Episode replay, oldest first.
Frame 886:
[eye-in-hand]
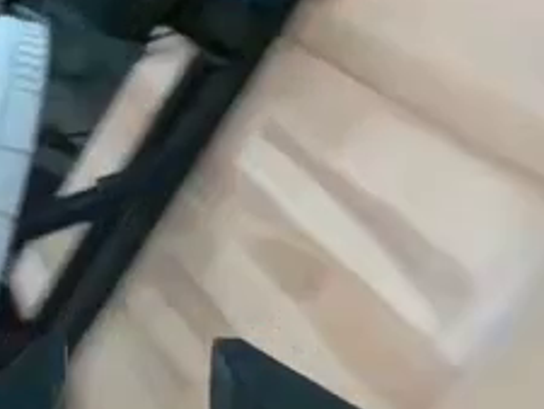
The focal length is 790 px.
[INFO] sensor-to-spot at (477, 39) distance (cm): 51
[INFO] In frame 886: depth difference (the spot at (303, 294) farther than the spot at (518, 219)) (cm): 9
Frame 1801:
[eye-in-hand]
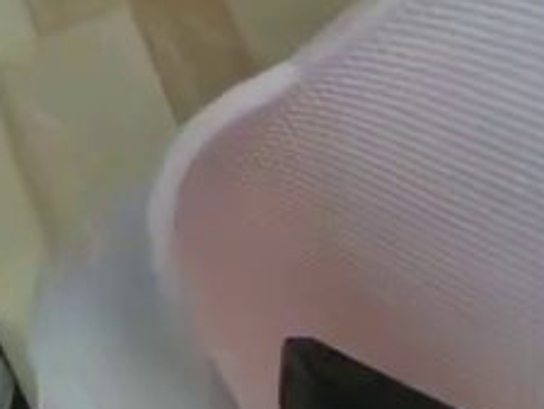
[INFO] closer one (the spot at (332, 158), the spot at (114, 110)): spot at (332, 158)
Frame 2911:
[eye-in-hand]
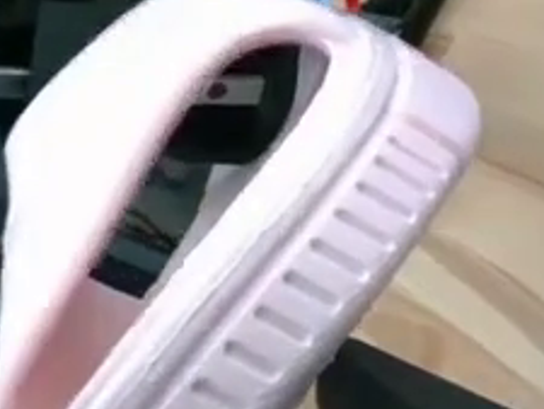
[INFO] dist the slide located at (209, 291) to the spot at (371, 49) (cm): 4
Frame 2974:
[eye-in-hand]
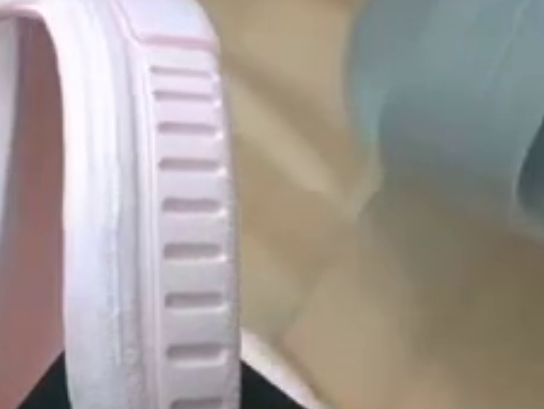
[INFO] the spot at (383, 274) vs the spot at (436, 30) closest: spot at (436, 30)
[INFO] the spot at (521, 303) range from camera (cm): 31
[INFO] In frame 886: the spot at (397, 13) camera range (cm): 57
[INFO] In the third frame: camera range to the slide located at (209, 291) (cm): 9
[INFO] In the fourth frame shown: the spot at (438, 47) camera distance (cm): 30
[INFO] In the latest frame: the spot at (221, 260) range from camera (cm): 7
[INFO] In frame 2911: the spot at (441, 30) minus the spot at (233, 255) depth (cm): 56
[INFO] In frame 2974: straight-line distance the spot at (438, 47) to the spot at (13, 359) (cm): 21
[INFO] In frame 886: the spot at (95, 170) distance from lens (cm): 79
